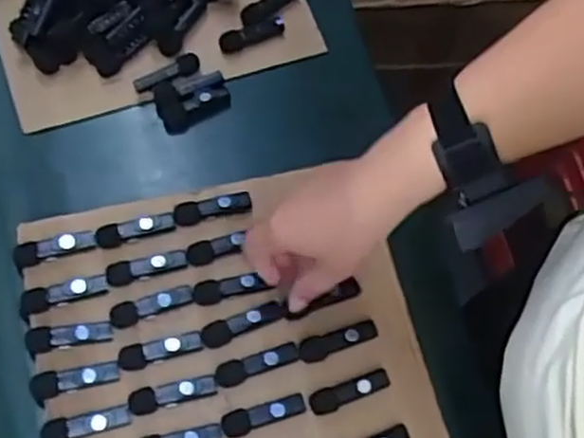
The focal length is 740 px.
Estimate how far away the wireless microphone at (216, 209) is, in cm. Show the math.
Opposite edges: (172, 217), (251, 201)
Actual size across the view ≈ 6.7 cm
Apparent size = √((251 − 172)² + (217 − 201)²) = 81 px
Distance = focal length × actual size / apparent size = 740 × 6.7 / 81 = 61.2 cm
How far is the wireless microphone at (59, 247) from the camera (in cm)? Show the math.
Opposite edges: (13, 258), (95, 237)
Actual size across the view ≈ 6.8 cm
Apparent size = √((95 − 13)² + (258 − 237)²) = 85 px
Distance = focal length × actual size / apparent size = 740 × 6.8 / 85 = 59.2 cm
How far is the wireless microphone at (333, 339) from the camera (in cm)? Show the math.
Opposite edges: (298, 354), (377, 330)
Actual size across the view ≈ 6.5 cm
Apparent size = √((377 − 298)² + (354 − 330)²) = 83 px
Distance = focal length × actual size / apparent size = 740 × 6.5 / 83 = 58.0 cm
